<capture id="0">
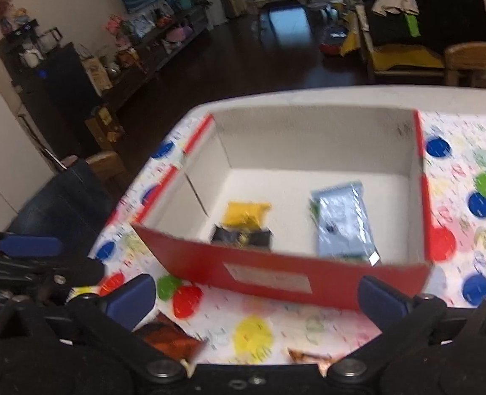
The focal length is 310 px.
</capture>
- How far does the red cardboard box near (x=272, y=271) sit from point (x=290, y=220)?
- 13.9 centimetres.
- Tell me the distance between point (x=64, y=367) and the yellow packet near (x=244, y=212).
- 34.9 centimetres.
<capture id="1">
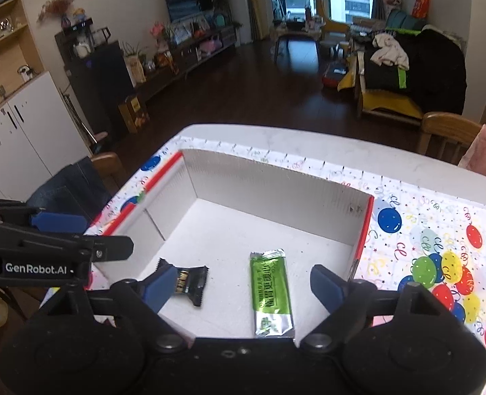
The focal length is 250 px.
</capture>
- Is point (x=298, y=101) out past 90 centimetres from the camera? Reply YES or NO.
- YES.
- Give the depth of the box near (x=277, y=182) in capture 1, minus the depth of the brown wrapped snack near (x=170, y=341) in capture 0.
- 4.6 centimetres.
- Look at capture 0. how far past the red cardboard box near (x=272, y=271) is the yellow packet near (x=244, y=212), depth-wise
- 13.3 centimetres.
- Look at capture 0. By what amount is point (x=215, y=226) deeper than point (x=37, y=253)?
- 17.9 centimetres.
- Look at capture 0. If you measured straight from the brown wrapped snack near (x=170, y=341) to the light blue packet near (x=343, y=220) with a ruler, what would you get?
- 21.6 centimetres.
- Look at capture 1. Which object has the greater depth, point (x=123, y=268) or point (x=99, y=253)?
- Point (x=123, y=268).
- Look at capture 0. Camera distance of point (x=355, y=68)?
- 215.3 centimetres.
